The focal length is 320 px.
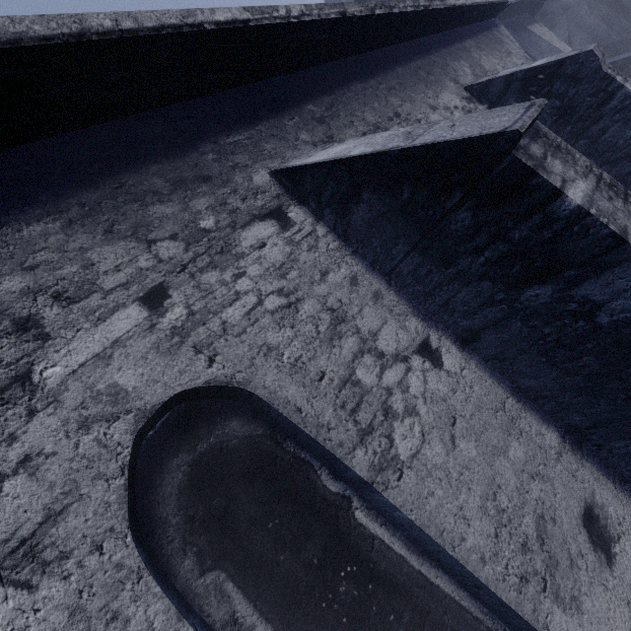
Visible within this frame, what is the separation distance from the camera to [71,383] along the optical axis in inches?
60.3

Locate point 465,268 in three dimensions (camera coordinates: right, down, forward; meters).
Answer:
(0.99, -0.31, 2.16)

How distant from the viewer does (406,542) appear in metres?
2.05

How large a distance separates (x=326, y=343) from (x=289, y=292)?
0.42 m

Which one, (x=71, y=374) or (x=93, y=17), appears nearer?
(x=71, y=374)

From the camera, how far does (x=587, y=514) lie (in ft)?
7.31

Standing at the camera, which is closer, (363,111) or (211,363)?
(211,363)

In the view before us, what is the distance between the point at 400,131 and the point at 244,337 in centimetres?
186

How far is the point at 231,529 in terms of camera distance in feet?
5.78

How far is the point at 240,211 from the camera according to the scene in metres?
2.37

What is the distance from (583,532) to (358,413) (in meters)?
1.76

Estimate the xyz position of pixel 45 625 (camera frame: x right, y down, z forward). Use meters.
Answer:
(-0.98, 1.12, 1.17)

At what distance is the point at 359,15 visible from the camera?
11.4 feet

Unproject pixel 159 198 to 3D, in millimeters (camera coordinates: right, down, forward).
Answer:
(-1040, -781, 2174)

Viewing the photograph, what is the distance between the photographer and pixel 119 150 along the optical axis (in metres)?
2.23

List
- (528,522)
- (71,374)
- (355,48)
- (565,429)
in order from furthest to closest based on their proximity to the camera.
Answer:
(355,48) > (565,429) > (528,522) > (71,374)

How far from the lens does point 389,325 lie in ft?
7.78

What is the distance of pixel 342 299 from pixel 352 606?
1.81m

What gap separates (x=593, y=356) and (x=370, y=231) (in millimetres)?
1634

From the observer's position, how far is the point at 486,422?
228cm

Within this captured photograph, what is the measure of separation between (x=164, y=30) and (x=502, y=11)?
35.3 ft

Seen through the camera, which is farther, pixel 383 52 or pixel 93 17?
pixel 383 52

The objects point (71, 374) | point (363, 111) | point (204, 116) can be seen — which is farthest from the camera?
point (363, 111)
